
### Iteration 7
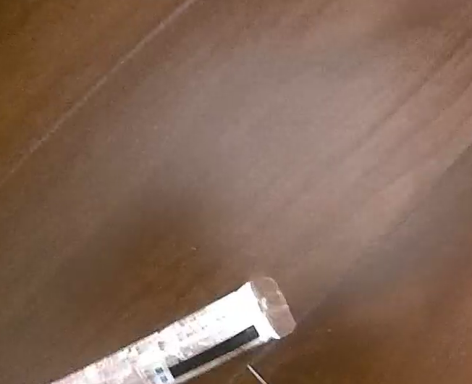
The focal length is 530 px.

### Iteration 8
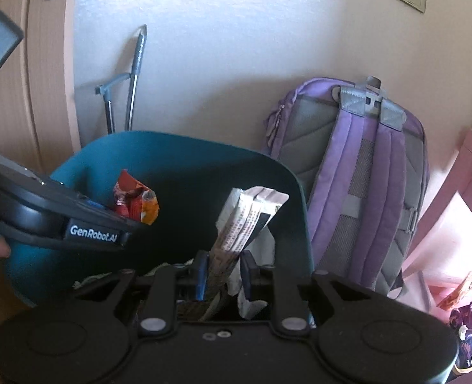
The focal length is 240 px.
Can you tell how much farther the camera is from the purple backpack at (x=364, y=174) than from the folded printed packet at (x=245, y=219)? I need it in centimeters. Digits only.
23.4
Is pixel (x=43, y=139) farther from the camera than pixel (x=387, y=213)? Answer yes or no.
yes
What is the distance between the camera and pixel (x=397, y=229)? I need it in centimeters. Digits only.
35.3
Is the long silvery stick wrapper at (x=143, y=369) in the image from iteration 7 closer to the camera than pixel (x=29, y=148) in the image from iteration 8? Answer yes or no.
yes
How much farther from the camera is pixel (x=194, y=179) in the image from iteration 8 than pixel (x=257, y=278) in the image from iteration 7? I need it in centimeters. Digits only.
4.2
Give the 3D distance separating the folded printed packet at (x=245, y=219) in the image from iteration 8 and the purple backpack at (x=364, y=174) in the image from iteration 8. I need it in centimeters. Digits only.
31.8
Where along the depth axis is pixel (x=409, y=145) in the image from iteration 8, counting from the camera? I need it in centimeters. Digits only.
34.2
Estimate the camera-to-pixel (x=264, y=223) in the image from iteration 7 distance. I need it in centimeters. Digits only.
24.9
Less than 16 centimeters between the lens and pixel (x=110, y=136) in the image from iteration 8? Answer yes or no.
no
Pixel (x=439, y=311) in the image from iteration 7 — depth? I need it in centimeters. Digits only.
26.2
